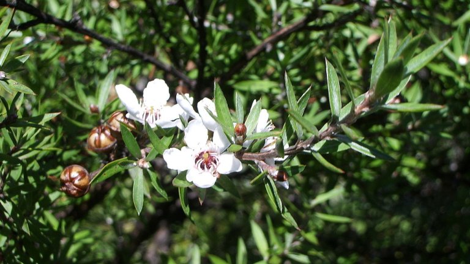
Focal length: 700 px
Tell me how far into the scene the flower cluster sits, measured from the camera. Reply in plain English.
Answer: The camera sees the flower cluster at a depth of 127 mm.
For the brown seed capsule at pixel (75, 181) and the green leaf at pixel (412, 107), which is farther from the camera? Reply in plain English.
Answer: Between the brown seed capsule at pixel (75, 181) and the green leaf at pixel (412, 107), the one lying at greater depth is the brown seed capsule.
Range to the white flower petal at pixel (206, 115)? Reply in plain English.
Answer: The white flower petal at pixel (206, 115) sits 126 mm from the camera.
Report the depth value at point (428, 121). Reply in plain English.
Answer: The depth of point (428, 121) is 197 mm.
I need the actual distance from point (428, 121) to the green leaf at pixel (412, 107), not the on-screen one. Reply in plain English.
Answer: The actual distance between point (428, 121) and the green leaf at pixel (412, 107) is close to 85 mm.
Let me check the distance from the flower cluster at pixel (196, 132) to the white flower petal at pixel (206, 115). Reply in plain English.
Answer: The real-world distance between the flower cluster at pixel (196, 132) and the white flower petal at pixel (206, 115) is approximately 4 mm.
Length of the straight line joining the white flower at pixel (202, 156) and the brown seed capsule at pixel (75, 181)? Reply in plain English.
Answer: The straight-line distance between the white flower at pixel (202, 156) and the brown seed capsule at pixel (75, 181) is 27 mm.
